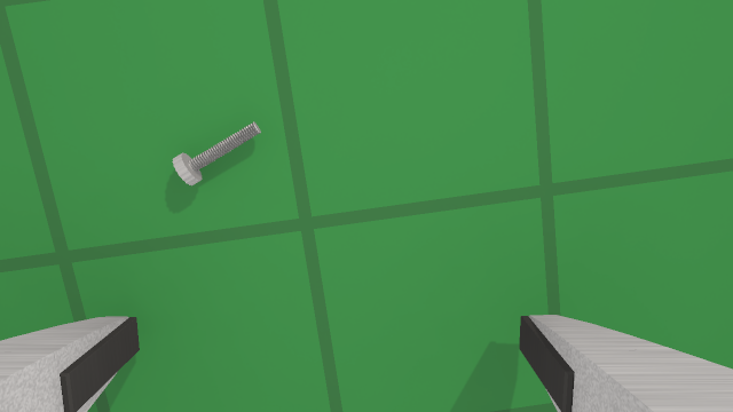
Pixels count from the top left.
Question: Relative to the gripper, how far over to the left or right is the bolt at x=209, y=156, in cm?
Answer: left: 2.6 cm

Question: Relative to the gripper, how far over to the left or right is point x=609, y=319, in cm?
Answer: right: 7.0 cm

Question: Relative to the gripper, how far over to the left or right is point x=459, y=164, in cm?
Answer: right: 3.1 cm

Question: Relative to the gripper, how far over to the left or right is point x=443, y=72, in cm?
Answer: right: 2.6 cm

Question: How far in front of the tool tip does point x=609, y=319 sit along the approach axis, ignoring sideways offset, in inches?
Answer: 0.3 in

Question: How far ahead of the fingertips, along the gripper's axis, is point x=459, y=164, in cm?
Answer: 0.6 cm

